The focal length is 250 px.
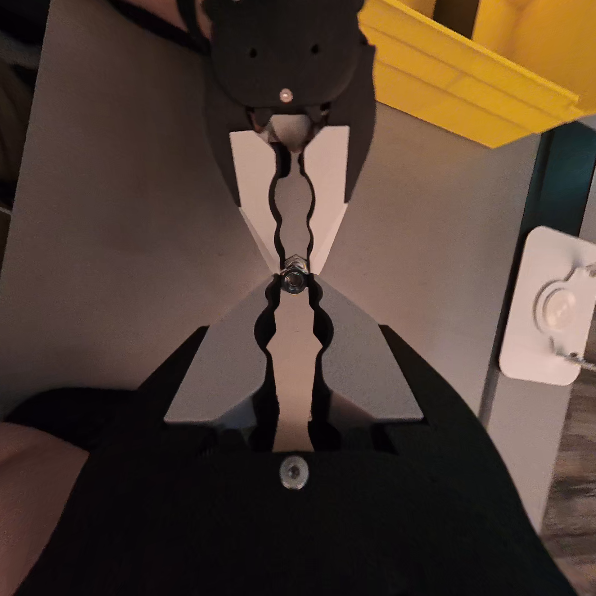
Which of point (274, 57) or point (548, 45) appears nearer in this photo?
point (274, 57)

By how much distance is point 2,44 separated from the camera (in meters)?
0.45

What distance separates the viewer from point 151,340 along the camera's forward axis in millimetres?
259

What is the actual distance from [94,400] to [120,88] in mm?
299

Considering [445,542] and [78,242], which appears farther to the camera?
[78,242]

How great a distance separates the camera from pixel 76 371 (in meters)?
0.24

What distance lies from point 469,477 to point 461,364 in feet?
1.19

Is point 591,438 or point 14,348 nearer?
point 14,348

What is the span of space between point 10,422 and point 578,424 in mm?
2358

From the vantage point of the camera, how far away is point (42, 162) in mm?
228

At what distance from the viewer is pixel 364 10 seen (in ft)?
0.64

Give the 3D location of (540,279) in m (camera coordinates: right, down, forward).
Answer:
(0.359, -0.027, 0.370)

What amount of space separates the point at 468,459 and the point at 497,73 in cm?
32.6

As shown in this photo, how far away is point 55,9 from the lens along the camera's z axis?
0.726 ft

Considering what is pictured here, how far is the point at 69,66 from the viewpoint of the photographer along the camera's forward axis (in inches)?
8.94

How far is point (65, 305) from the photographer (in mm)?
239

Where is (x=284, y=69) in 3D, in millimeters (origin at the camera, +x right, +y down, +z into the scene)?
(-6, -112, 123)
